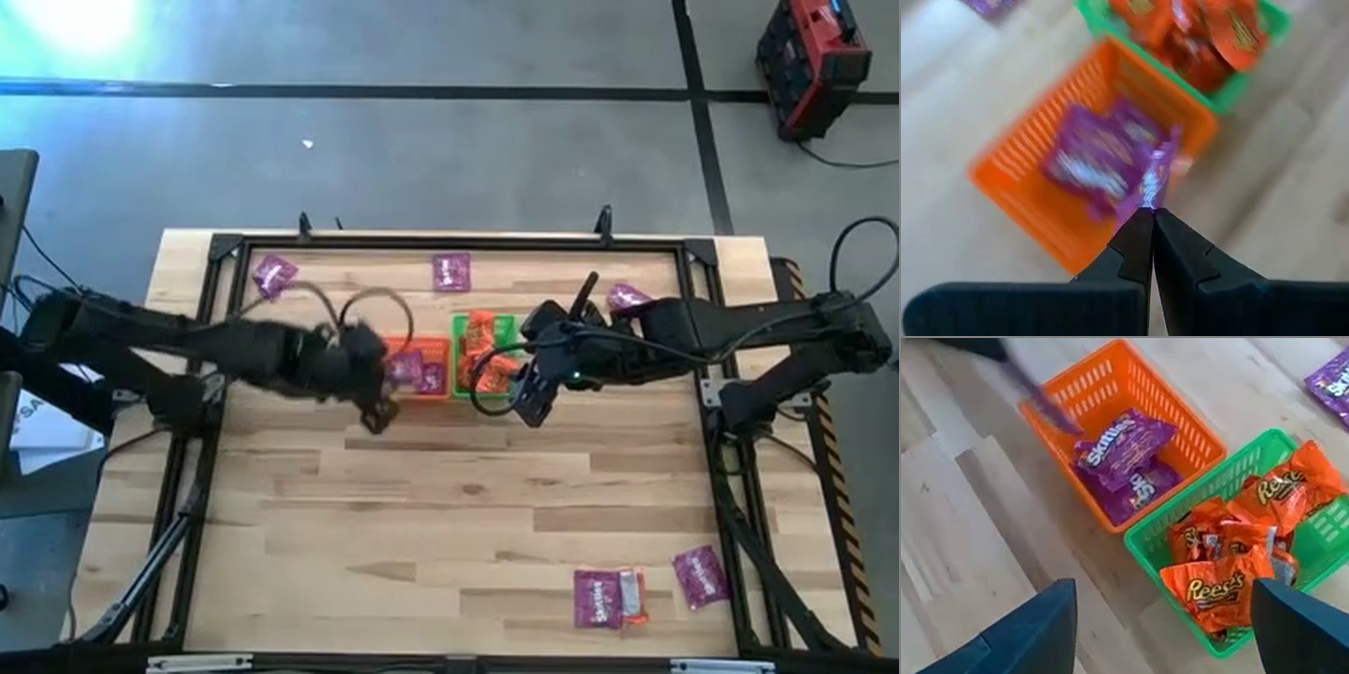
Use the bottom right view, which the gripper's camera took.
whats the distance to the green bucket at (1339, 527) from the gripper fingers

Close to 0.278 m.

